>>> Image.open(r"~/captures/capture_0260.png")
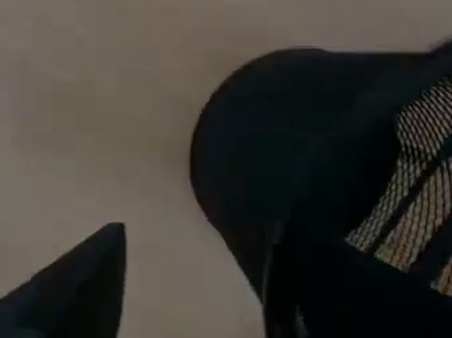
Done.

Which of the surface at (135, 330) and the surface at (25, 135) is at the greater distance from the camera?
surface at (135, 330)

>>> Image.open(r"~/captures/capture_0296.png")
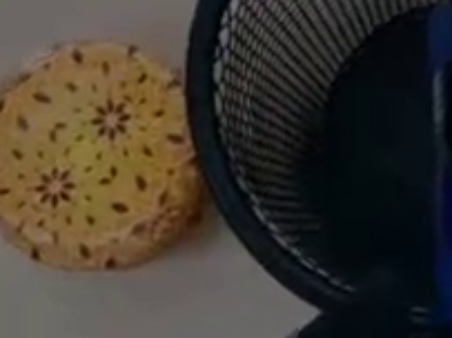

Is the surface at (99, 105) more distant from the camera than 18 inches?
No.

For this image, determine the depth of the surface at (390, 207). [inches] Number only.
7.8

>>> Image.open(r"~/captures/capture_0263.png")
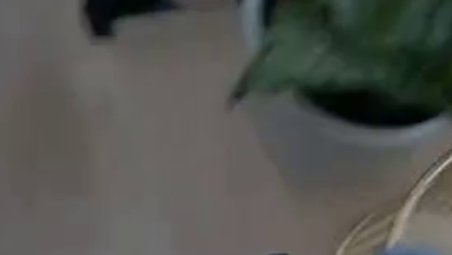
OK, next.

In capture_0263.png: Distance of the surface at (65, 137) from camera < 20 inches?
Yes.

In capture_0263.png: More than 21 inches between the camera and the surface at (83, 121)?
No.

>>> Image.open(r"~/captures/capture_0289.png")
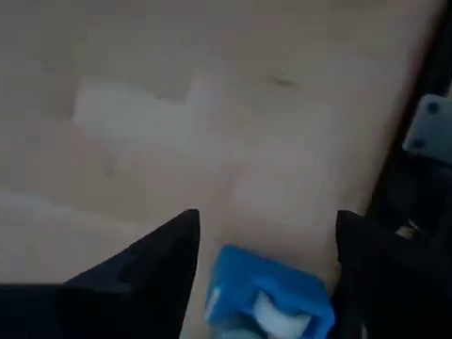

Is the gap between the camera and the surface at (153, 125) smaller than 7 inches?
No.

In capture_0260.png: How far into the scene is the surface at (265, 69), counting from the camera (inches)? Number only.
5.7

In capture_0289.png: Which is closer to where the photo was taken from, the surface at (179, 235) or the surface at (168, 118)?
surface at (179, 235)

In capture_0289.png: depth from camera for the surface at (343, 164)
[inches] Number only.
11.2

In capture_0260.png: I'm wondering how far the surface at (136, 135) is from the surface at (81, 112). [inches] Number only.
0.8

